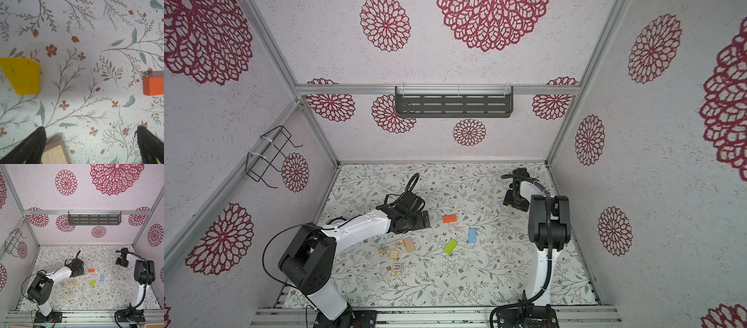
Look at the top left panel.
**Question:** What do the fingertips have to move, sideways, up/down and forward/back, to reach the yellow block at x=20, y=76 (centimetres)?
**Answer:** 8.3 cm to the left, 3.7 cm up and 4.2 cm forward

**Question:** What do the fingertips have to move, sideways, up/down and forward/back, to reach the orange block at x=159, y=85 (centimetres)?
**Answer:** 11.7 cm to the right, 0.0 cm up and 8.0 cm forward

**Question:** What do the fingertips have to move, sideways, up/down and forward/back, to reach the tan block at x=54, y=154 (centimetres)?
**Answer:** 5.2 cm to the left, 6.0 cm down and 1.3 cm forward

